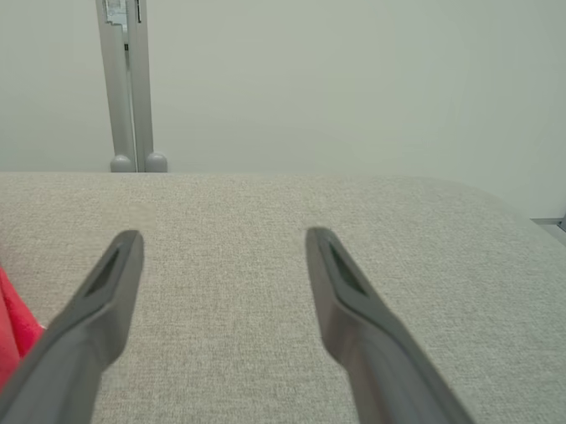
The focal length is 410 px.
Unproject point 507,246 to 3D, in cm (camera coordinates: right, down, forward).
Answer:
(18.8, 2.9, 38.5)

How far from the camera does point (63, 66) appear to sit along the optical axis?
0.593 m

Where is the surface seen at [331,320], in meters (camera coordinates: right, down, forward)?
(0.010, 0.023, 0.092)

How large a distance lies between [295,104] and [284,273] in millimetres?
490

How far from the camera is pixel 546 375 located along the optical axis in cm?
26.5

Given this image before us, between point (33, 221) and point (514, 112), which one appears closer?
point (33, 221)

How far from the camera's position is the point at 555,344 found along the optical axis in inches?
11.37

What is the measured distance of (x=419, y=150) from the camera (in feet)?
2.780

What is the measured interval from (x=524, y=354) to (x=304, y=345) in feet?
0.449

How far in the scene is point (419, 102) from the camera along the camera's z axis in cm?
78.7

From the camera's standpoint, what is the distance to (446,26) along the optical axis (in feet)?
2.366

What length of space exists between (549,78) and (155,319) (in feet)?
2.833

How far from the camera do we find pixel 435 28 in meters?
0.718

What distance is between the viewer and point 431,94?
78.3 centimetres

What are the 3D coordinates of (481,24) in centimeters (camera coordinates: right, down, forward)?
(32.3, -31.0, 73.4)

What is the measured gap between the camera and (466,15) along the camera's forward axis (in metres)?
0.720

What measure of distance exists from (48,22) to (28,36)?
0.039m

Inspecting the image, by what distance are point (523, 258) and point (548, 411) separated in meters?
0.157

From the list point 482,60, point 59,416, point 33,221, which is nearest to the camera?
point 59,416

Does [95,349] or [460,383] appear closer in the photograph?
[95,349]

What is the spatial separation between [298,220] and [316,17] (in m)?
0.427

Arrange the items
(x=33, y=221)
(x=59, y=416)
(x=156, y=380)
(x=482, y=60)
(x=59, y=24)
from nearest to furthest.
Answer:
(x=59, y=416)
(x=156, y=380)
(x=33, y=221)
(x=59, y=24)
(x=482, y=60)

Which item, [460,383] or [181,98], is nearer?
[460,383]
